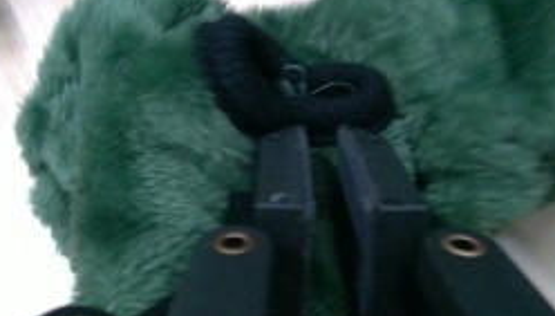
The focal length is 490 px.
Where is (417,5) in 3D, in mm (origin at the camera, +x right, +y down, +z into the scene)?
(28, -30, 96)

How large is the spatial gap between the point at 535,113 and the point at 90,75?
84 mm

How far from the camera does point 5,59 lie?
162 millimetres

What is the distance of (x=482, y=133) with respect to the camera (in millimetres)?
91

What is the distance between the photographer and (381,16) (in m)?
0.096

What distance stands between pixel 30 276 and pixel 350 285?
91mm

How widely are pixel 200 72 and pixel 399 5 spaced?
42 millimetres

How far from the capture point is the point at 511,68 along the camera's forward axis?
9.4 cm

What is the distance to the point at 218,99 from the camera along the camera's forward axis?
0.089m

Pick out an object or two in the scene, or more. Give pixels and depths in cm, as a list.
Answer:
- green plush [135,155]: 8.7 cm

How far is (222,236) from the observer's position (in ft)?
0.226

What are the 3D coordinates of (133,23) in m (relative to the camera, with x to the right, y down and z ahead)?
(-0.027, -0.026, 0.091)

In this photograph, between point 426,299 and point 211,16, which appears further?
point 211,16

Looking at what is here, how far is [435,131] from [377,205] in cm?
2.9

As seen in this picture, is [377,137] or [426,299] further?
[377,137]

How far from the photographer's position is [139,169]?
0.285 ft

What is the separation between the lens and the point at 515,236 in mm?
121
